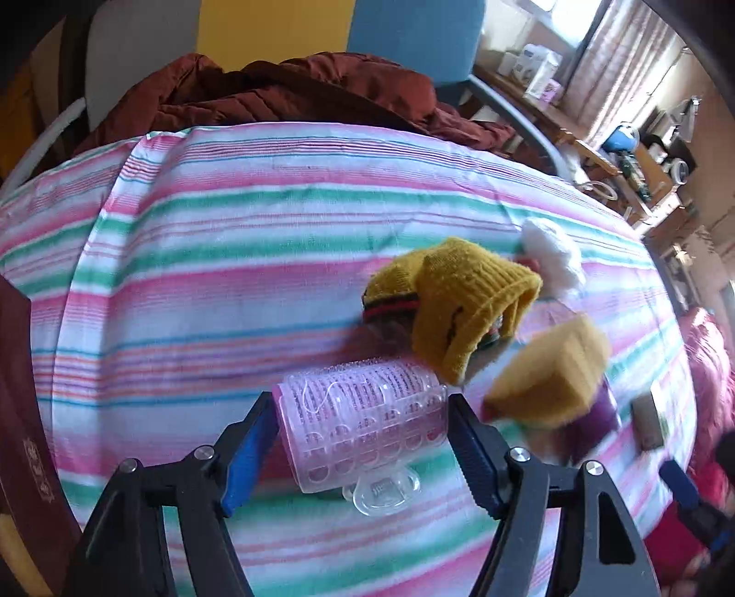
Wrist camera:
In the real scene, the surface at (x=323, y=141) and the surface at (x=359, y=561) are separated by 29.8 cm, point to point.
In the real scene, the surface at (x=569, y=242) and the surface at (x=421, y=435) are separated by 20.9 cm, point to point.
In the real scene, the surface at (x=545, y=407) and the surface at (x=391, y=219) are separated by 15.3 cm, point to point.
